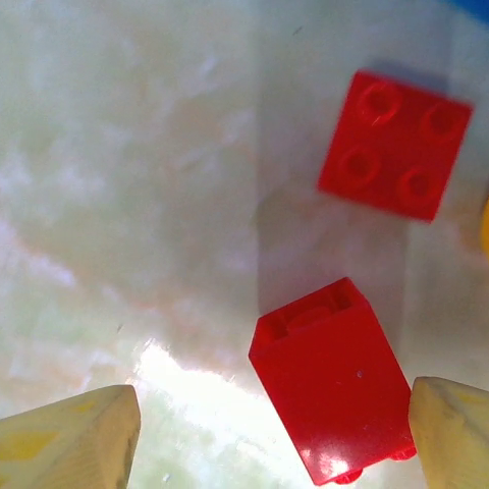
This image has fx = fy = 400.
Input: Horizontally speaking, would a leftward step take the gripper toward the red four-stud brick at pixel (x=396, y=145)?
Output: no
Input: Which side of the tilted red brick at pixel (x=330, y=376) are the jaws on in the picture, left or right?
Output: left
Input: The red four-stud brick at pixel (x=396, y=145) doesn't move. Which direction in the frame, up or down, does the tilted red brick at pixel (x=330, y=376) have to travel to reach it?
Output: up
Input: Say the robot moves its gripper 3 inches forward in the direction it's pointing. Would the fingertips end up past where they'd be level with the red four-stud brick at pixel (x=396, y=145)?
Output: yes
